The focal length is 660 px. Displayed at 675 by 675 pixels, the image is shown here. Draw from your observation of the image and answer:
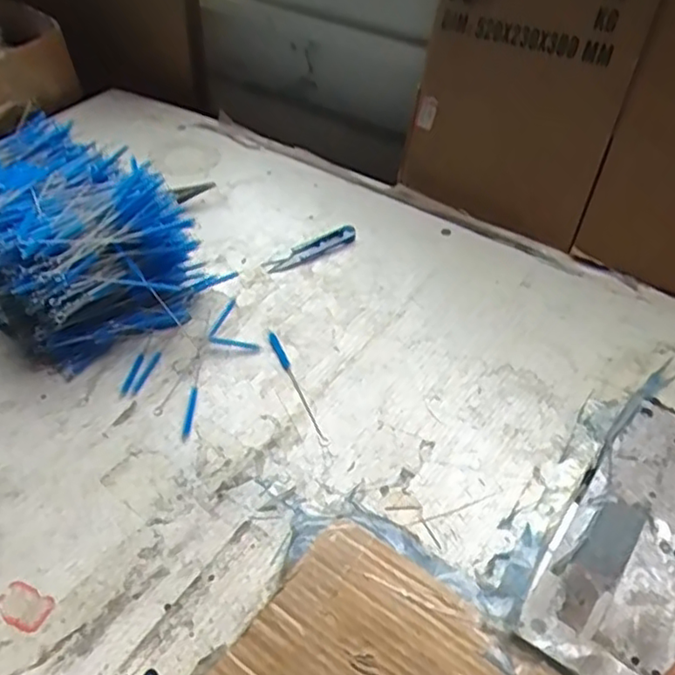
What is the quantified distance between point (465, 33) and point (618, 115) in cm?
18.6

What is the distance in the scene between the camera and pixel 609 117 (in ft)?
2.044

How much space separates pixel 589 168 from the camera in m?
0.644

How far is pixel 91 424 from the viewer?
0.518 m

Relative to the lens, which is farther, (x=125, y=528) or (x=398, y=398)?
(x=398, y=398)

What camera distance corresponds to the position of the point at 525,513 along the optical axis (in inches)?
18.35

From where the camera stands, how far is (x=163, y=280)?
0.591 m

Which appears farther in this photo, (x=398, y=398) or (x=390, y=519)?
(x=398, y=398)

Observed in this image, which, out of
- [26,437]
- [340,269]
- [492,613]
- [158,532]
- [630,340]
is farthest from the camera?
[340,269]

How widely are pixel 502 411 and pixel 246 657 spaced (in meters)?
0.269

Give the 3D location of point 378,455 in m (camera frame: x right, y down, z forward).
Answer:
(0.032, 0.090, 0.500)

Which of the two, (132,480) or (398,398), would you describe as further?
(398,398)

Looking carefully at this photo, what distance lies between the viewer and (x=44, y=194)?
580 mm

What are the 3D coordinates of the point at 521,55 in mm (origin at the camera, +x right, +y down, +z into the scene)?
(187, -285, 663)

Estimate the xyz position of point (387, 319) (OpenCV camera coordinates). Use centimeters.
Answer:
(4.7, -1.7, 60.8)

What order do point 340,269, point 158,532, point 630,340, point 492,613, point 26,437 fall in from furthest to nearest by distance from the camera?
point 340,269 > point 630,340 > point 26,437 > point 158,532 > point 492,613

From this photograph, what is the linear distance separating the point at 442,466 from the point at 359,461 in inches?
2.46

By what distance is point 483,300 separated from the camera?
630mm

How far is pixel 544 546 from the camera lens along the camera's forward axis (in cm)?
44.4

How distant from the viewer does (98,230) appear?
55.4 cm

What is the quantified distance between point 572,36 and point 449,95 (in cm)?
14.5

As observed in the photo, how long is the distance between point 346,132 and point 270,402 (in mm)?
564

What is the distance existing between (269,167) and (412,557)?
525 millimetres
